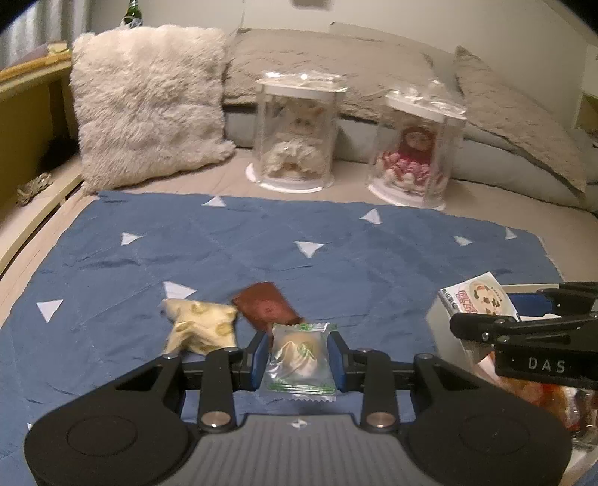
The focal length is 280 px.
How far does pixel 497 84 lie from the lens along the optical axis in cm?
64.3

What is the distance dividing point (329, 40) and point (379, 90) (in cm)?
28.5

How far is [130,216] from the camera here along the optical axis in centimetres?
38.6

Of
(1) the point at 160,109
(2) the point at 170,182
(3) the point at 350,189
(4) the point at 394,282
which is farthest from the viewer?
(3) the point at 350,189

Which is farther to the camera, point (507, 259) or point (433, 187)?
point (433, 187)

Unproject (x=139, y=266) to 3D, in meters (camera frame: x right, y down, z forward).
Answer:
(-0.204, -0.009, 0.318)

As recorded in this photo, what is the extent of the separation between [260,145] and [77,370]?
0.513m

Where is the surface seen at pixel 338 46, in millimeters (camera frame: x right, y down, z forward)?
(124, -690, 637)

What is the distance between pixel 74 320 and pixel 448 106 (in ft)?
2.397

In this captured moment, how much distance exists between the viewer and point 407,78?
623 mm

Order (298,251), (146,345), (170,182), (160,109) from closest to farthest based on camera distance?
1. (146,345)
2. (298,251)
3. (160,109)
4. (170,182)

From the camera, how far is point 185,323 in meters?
0.246

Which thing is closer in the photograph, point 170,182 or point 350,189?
point 170,182

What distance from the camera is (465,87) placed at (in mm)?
697

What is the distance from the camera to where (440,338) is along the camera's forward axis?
281 millimetres

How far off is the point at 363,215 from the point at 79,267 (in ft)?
1.477

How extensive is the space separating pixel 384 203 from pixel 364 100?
0.309 m

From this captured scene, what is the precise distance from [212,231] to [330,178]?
0.336 meters

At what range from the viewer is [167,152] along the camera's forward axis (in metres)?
0.484

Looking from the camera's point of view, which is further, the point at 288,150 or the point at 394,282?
the point at 288,150

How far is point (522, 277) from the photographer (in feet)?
1.250

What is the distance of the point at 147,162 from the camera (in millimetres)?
466

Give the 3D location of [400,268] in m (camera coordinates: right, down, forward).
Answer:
(0.143, -0.007, 0.371)
